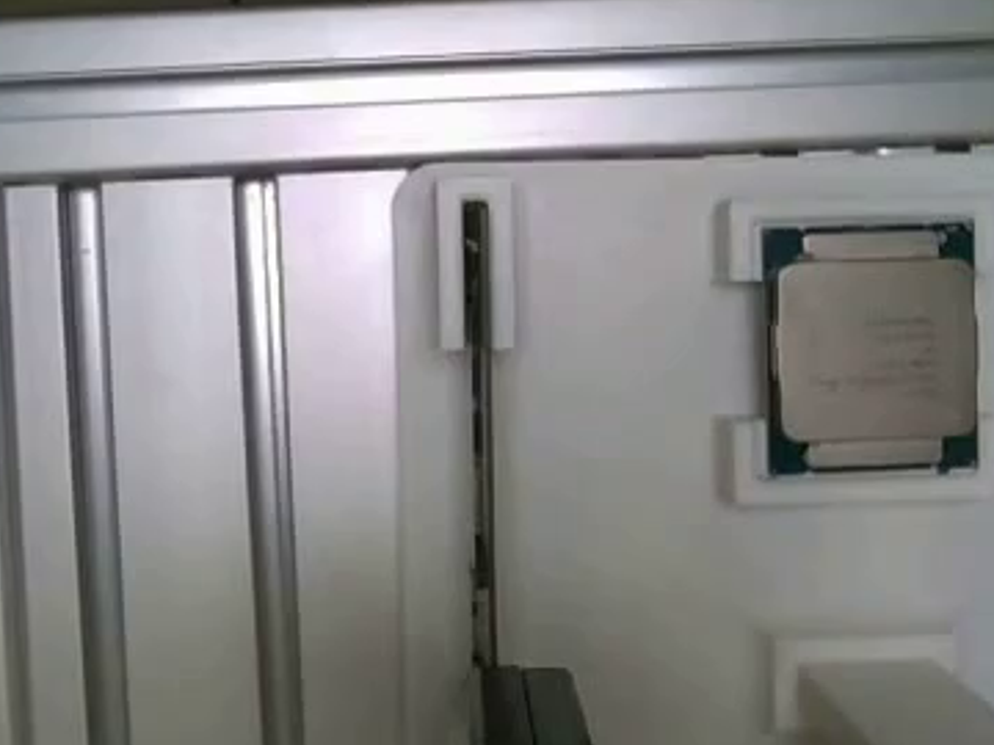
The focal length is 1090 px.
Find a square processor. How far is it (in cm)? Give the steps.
Position in the image: (871, 302)
Opposite edges: (868, 223), (874, 469)
Size in pixels = √((874 - 868)² + (469 - 223)²) = 246 px
Real size ≈ 5.2 cm
Depth = focal length · real size / size in pixels = 1090 · 5.2 / 246 = 23.0 cm
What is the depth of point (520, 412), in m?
0.237
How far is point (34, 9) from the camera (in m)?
1.092
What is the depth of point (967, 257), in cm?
22.7
